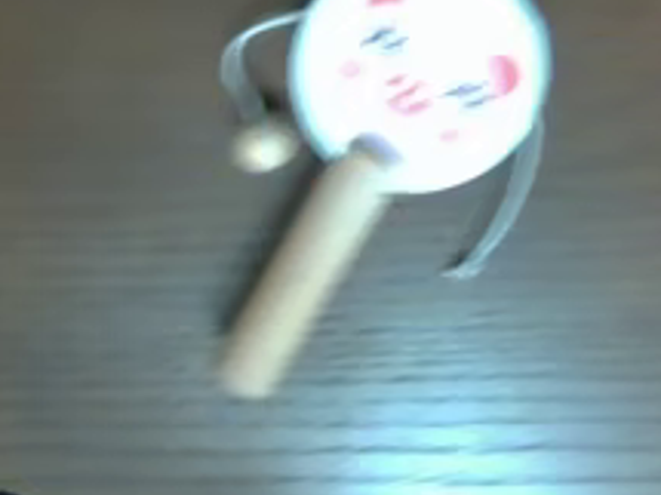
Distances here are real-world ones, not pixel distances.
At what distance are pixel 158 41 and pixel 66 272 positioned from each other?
5.6cm

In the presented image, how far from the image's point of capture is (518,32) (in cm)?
19.7

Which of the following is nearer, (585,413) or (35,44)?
(35,44)

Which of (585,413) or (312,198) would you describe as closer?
(312,198)

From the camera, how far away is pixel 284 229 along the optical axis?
0.221m

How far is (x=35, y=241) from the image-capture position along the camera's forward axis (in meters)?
0.224

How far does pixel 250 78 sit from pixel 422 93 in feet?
0.123

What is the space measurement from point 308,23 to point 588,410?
0.362 ft

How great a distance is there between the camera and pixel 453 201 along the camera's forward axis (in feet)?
0.717

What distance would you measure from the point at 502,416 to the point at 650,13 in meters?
0.097

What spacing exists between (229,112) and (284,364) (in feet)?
0.183

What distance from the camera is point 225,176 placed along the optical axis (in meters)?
0.218

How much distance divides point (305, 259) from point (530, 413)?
6.7cm

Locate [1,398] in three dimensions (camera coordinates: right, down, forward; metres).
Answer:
(-0.075, 0.034, 0.235)

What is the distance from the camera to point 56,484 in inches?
9.51

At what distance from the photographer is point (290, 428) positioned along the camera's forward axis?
0.774 feet

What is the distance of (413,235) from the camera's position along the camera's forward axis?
22.1 cm

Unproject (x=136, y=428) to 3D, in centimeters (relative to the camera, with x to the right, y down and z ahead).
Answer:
(-4.5, 4.2, 23.7)

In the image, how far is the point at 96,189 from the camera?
0.722ft

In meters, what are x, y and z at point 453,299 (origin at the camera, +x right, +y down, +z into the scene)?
(0.028, 0.011, 0.225)

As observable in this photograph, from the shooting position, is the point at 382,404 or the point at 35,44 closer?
the point at 35,44
